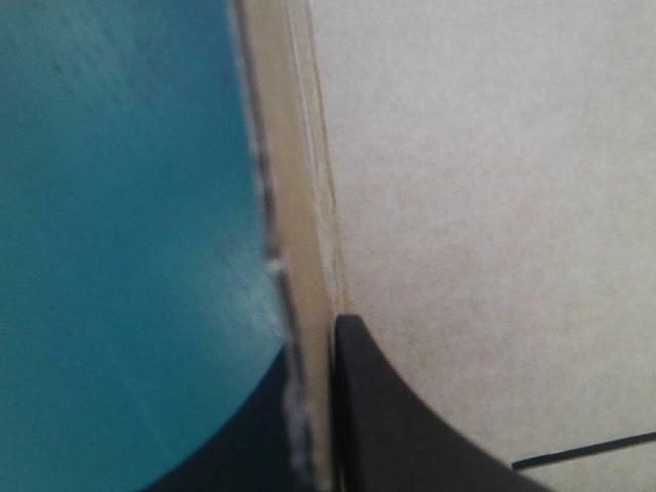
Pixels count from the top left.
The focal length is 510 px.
Point x=648, y=422 appears at a camera distance of 8 in.
Point x=394, y=200 is at a depth of 8 in.
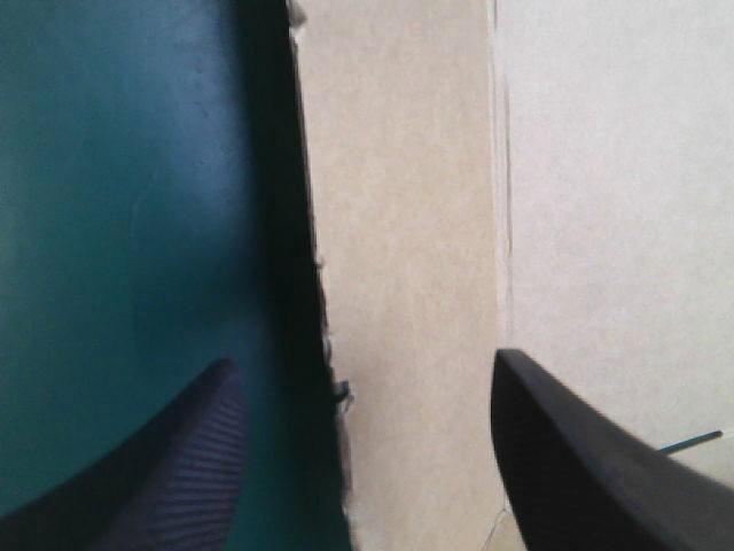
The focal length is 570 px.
Point x=399, y=28 appears at a camera distance of 6 in.
Point x=47, y=349 is at a depth of 7 in.
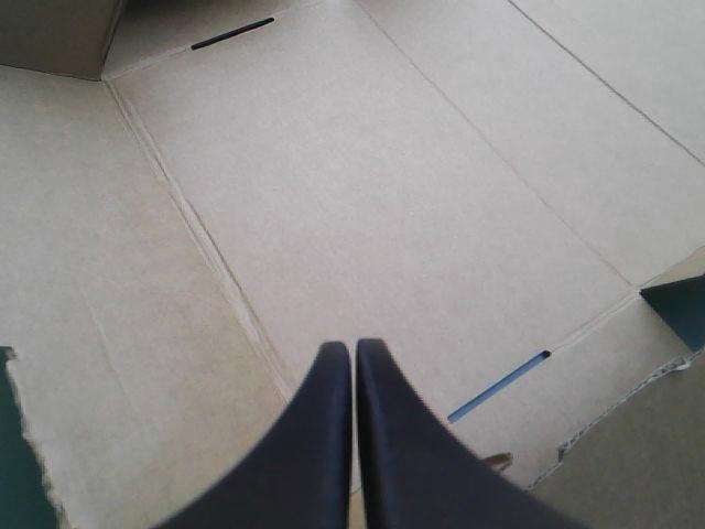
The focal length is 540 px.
Point x=524, y=32 appears at a camera distance of 15 in.
Point x=476, y=440 is at a depth of 9 in.
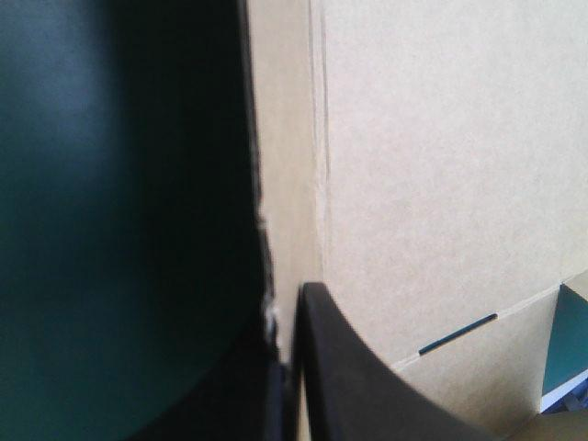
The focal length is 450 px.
Point x=30, y=247 appears at a camera distance of 5 in.
Point x=115, y=131 is at a depth of 5 in.
